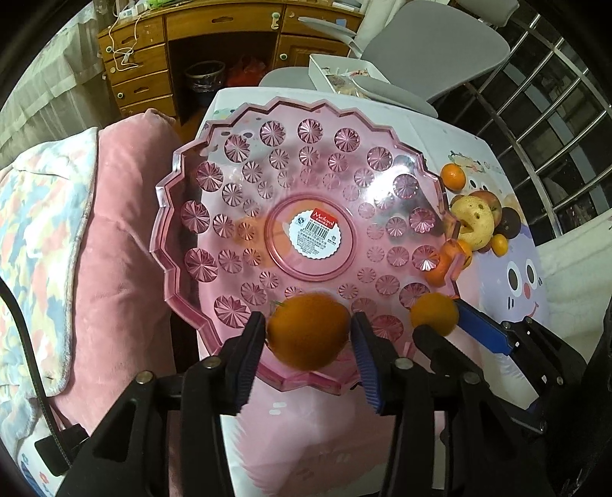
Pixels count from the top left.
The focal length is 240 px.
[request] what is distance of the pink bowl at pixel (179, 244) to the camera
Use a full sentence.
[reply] The camera sees the pink bowl at pixel (179, 244) at a depth of 6.2 inches.
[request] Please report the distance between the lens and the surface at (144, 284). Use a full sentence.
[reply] Relative to the camera, the surface at (144, 284) sits at a depth of 14.2 inches.
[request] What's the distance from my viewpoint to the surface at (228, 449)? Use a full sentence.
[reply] The picture puts the surface at (228, 449) at a depth of 6.3 inches.
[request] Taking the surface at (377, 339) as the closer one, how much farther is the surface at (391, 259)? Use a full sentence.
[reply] Seen from the camera, the surface at (391, 259) lies further off than the surface at (377, 339) by about 5.4 inches.
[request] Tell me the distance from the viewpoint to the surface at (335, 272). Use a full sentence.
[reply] The surface at (335, 272) lies at roughly 9.3 inches from the camera.
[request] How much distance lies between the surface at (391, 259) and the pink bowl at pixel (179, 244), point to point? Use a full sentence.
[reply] The Euclidean distance from the surface at (391, 259) to the pink bowl at pixel (179, 244) measures 7.7 inches.
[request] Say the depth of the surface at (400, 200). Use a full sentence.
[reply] In this image, the depth of the surface at (400, 200) is roughly 9.5 inches.
